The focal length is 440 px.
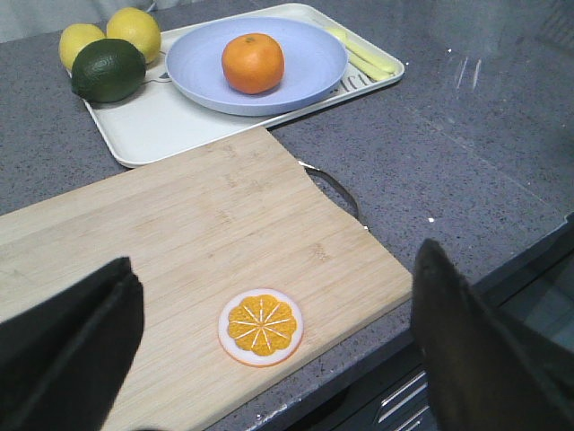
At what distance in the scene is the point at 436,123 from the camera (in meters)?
0.50

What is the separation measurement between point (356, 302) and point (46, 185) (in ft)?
1.02

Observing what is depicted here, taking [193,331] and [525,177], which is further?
[525,177]

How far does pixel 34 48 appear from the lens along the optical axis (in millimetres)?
619

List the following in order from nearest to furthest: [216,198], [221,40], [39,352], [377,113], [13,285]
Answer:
[39,352], [13,285], [216,198], [377,113], [221,40]

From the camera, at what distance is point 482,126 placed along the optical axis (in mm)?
501

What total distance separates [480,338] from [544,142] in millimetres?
475

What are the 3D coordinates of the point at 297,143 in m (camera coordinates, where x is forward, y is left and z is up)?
(0.477, -0.010, 0.057)

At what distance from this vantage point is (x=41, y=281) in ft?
1.08

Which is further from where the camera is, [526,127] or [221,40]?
[221,40]

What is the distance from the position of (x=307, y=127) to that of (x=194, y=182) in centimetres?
15.5

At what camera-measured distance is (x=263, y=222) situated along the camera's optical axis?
1.223ft

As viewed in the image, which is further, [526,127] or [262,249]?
[526,127]

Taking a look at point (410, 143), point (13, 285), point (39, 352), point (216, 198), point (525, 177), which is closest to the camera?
point (39, 352)

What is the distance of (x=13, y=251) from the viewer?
347 mm

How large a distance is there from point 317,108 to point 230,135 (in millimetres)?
116

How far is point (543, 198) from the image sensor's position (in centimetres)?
41.9

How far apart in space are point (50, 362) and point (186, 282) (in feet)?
0.86

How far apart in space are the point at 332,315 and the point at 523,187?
24.8cm

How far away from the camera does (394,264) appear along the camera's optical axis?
0.34m

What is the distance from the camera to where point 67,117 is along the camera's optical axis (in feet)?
1.65

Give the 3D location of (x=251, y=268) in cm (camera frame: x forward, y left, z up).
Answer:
(33.9, 2.8, -5.7)

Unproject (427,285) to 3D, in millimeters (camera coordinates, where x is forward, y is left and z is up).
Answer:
(102, -32, -21)
